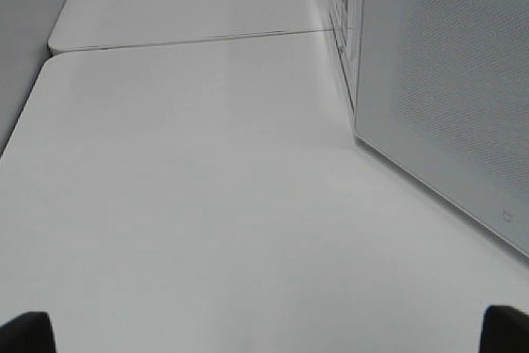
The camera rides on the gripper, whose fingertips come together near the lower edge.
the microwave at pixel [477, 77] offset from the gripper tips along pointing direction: 10.5 inches.
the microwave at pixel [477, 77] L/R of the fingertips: Right.
